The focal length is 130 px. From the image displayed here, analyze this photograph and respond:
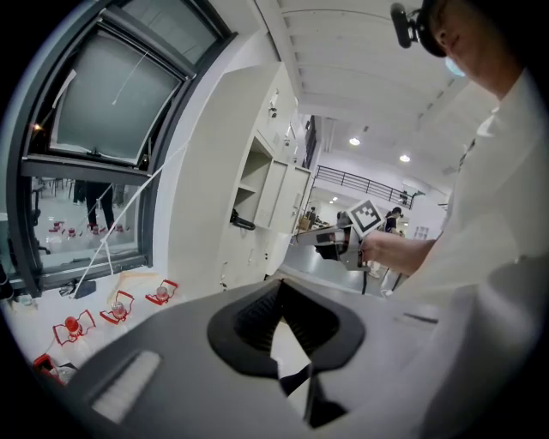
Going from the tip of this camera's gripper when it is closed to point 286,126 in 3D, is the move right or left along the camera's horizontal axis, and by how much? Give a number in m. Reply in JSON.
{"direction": "right", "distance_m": 0.055}

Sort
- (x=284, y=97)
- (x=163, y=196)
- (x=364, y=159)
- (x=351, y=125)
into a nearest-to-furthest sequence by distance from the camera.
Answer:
1. (x=284, y=97)
2. (x=163, y=196)
3. (x=351, y=125)
4. (x=364, y=159)

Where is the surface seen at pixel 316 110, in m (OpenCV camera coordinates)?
(0.619, -1.647, 1.591)

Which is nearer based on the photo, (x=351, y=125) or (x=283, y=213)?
(x=283, y=213)

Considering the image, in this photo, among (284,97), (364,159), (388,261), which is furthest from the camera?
(364,159)

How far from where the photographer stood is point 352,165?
18.994ft

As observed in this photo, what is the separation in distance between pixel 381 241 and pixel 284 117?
31.96 inches

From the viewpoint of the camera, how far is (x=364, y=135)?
4322 millimetres

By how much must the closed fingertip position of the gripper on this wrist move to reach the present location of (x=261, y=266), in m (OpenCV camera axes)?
(-0.149, 0.401, 1.054)

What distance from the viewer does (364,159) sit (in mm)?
5495

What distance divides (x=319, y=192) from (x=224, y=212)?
6.288 meters

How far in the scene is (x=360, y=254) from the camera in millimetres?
263

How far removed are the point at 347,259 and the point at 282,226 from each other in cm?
53.1

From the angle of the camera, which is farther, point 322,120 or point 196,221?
point 322,120

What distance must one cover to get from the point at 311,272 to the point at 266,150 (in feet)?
6.145

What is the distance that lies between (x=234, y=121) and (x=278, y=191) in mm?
437

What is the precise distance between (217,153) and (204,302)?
607 millimetres

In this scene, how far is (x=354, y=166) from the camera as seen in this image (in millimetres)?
5769

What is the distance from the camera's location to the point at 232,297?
0.238 ft

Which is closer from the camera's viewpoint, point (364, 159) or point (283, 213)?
point (283, 213)

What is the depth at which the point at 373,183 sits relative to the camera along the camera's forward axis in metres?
5.626

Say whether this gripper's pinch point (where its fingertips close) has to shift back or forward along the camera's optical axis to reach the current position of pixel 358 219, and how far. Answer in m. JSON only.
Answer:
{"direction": "forward", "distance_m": 0.131}

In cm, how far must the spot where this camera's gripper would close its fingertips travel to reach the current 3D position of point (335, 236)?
19.5

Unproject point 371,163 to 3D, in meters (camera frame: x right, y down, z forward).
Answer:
(4.868, -2.788, 5.441)

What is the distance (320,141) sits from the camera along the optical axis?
5.660 meters

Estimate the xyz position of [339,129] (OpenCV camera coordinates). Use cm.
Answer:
(274.5, -388.8, 467.6)

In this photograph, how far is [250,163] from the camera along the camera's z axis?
78.9cm
